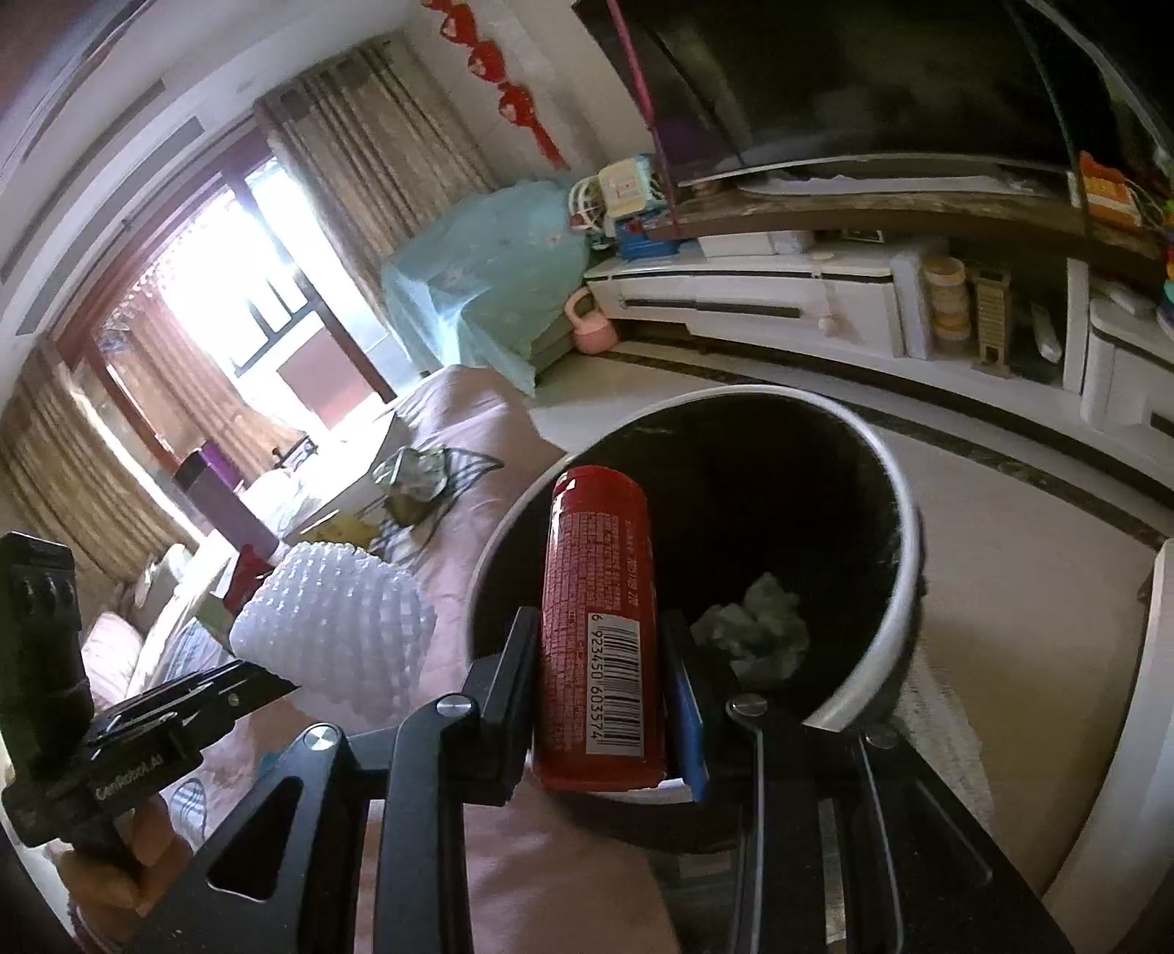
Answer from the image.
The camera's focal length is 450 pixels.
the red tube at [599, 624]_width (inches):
1
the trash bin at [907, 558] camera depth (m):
0.12
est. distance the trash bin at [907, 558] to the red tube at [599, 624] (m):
0.10
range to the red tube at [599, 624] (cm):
10
